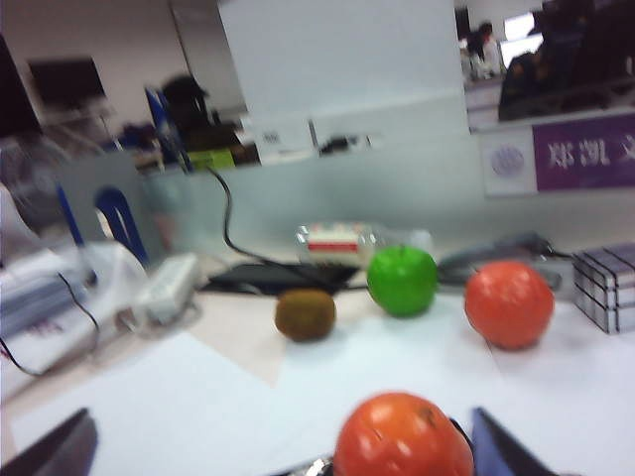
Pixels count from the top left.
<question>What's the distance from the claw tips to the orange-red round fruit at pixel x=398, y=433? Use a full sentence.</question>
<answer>The gap from the gripper tips to the orange-red round fruit at pixel x=398, y=433 is around 17.1 centimeters.</answer>
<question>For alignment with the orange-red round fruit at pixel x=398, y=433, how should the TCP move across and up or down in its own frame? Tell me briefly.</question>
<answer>You'd move 4.8 centimeters to the right and 13.7 centimeters down.</answer>
